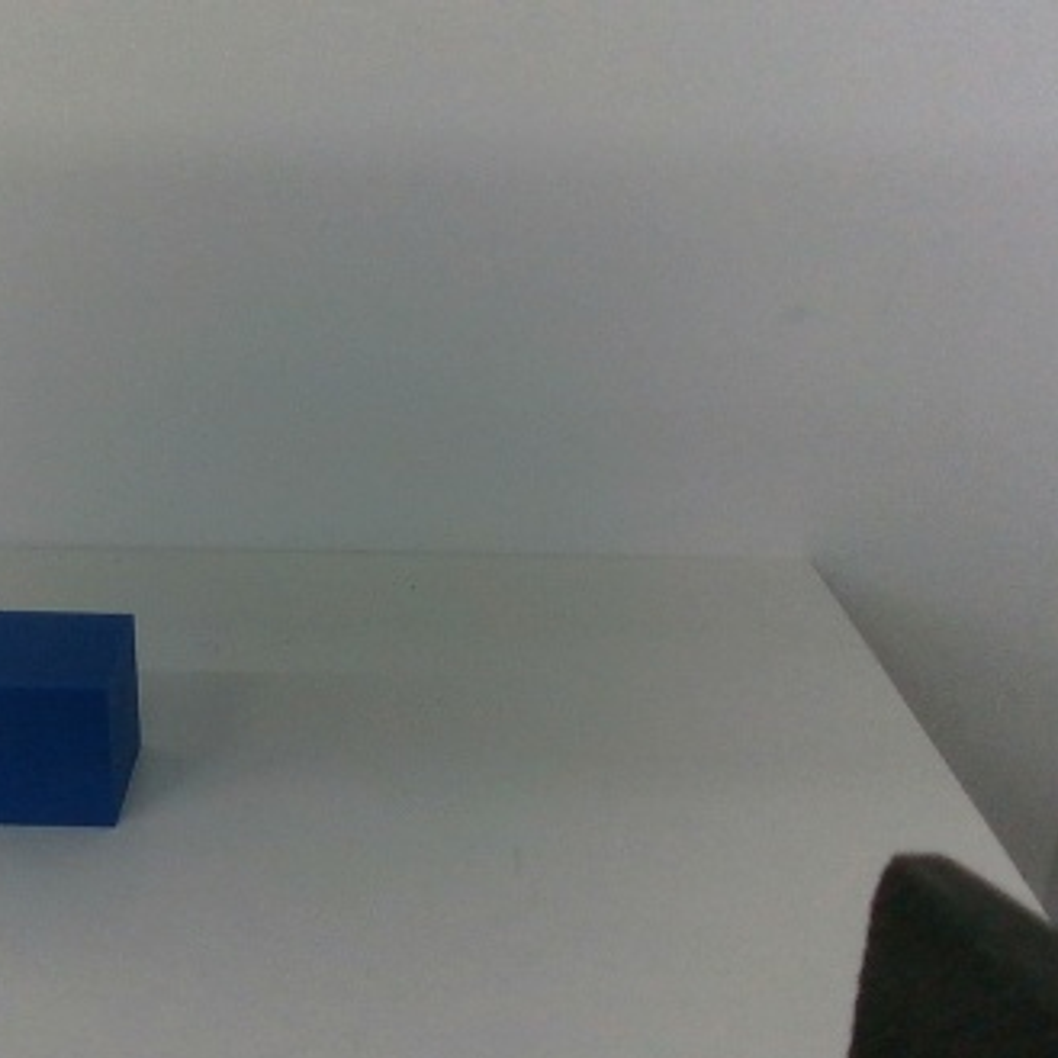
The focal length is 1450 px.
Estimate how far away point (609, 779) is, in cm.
49.0
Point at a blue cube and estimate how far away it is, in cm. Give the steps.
Location: (43, 680)
Opposite edges: (40, 612), (40, 824)
Apparent size = 824 − 612 = 212 px
Real size ≈ 6.9 cm
Depth = focal length × real size ÷ apparent size = 1450 × 6.9 ÷ 212 = 47.2 cm
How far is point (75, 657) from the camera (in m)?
0.451
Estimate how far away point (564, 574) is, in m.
0.644
